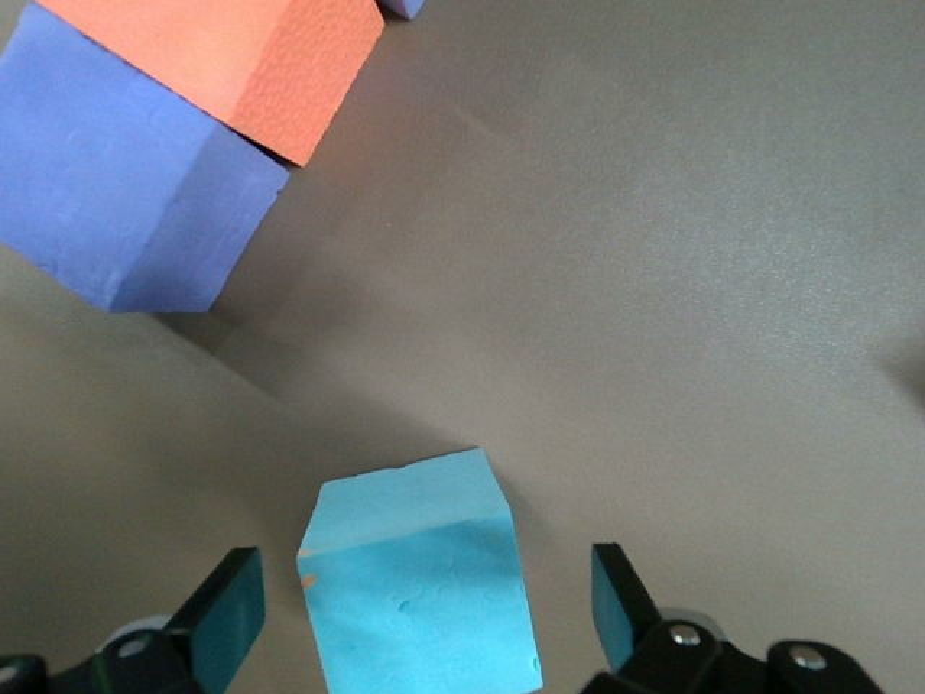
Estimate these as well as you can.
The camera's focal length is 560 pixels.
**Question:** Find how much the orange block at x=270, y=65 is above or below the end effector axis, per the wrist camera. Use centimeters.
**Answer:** 13.7cm up

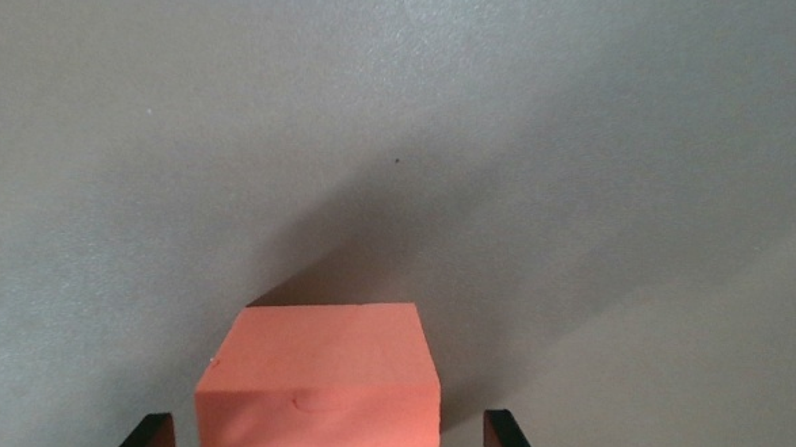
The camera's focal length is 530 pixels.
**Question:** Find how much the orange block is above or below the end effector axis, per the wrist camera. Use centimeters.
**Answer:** 2.4cm up

